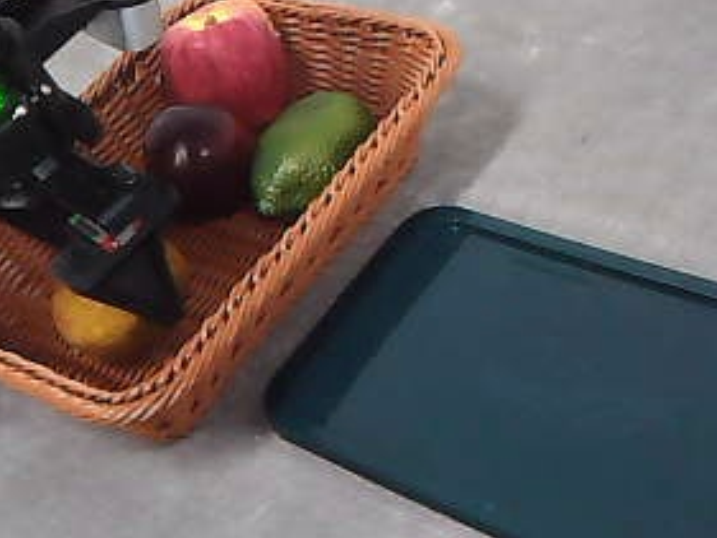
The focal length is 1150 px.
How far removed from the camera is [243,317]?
0.509 metres

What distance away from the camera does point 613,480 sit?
47.5 centimetres

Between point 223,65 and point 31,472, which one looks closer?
point 31,472

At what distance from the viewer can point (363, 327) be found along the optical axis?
22.07 inches

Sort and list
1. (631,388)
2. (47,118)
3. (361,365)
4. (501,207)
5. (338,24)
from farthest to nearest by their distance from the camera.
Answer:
(338,24) > (501,207) > (361,365) > (631,388) > (47,118)

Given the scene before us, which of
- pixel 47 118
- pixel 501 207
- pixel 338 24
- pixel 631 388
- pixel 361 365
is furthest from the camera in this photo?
pixel 338 24

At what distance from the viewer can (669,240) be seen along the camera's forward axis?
1.867ft

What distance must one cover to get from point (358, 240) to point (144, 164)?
13.6 centimetres

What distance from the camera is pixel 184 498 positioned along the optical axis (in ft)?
1.676

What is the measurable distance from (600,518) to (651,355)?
89 mm

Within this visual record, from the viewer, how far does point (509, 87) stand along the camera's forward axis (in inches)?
26.68

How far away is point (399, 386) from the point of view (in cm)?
53.0

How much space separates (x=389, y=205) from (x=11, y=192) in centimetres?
22.0

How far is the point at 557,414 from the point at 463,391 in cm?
4.4

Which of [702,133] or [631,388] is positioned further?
[702,133]

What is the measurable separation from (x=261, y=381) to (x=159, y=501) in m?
0.078

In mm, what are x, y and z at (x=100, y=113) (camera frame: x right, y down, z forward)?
(-142, -86, 637)

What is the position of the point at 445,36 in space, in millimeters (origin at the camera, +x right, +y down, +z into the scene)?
(44, -119, 611)

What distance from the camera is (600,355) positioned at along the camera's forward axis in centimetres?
52.3

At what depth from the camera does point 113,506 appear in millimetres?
515

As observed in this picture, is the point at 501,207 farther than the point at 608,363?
Yes

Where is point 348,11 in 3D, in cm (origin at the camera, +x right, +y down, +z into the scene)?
(-0.6, -14.0, 64.3)

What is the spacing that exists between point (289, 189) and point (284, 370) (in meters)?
0.094
